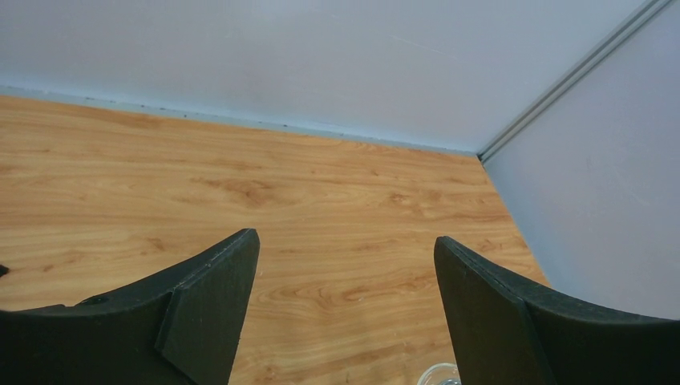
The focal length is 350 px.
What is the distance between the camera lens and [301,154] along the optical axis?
682mm

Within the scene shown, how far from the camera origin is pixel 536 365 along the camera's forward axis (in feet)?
0.225

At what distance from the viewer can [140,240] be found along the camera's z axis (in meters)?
0.455

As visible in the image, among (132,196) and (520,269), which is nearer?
(132,196)

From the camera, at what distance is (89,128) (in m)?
0.509

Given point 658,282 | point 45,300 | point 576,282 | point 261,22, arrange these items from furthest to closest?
point 576,282 > point 658,282 > point 261,22 > point 45,300

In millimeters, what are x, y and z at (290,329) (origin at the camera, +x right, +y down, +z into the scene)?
(-77, 185, 479)

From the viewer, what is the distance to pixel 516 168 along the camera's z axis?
0.962 metres

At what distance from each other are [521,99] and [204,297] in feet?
3.140

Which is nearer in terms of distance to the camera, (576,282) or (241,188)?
(241,188)

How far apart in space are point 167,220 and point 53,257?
0.424 feet

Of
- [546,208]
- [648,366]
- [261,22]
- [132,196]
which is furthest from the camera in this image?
[546,208]

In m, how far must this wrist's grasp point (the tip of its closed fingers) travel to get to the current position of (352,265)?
0.447

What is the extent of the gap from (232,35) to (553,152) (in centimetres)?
79.8

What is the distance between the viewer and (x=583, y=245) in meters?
0.814

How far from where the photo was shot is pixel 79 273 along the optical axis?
1.320 ft

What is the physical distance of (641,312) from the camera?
71.5 cm

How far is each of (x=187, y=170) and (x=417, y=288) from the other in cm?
43.9

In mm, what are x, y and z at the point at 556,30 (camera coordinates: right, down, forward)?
(437, -344, 713)

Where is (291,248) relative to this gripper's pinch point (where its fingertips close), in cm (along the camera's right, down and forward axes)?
(-8.6, 6.5, 40.3)

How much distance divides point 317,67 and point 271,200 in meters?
0.255

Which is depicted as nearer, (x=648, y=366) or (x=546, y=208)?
(x=648, y=366)

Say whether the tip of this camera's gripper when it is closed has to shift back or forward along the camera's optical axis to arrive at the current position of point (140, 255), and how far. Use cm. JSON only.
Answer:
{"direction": "forward", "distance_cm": 29.5}

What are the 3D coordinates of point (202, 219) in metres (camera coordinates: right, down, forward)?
(-0.213, 0.035, 0.511)

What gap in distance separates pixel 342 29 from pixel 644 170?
68.8 centimetres

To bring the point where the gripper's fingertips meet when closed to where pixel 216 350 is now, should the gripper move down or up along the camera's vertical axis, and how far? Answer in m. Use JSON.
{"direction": "down", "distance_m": 0.028}

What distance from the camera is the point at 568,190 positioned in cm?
84.6
